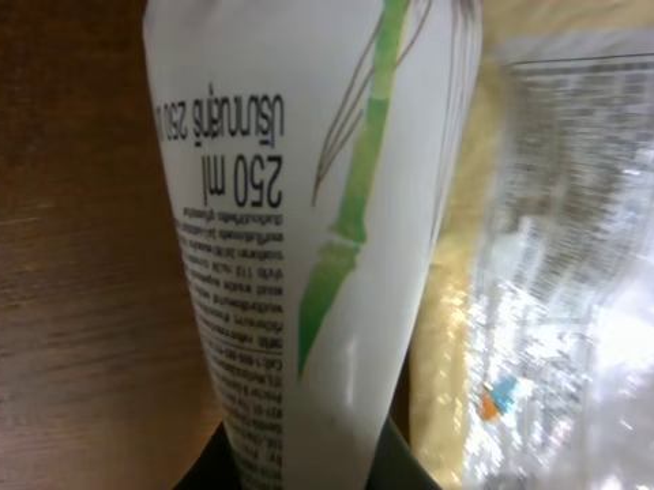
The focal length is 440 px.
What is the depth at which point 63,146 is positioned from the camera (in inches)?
5.22

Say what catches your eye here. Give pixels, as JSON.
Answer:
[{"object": "white tube", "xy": [297, 204]}]

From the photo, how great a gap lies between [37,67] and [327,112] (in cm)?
9.7

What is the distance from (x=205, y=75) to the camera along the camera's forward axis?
0.096m

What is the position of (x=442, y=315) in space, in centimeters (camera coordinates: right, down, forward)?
(3.7, 2.3, 14.6)

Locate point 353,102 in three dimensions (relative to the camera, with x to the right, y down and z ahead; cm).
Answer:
(0.5, -2.9, 9.1)

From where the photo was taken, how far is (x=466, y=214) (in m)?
0.132

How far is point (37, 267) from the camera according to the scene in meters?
0.139

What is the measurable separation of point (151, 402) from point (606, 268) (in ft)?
0.506

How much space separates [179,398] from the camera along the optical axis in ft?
0.516

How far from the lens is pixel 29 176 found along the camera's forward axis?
0.133 m

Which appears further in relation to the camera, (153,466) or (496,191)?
(153,466)

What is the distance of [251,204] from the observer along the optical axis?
0.088 m

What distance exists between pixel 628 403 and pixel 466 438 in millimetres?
53

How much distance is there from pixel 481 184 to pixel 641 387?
0.086 meters

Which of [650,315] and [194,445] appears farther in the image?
[194,445]

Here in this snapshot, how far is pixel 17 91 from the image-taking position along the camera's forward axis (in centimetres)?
12.7
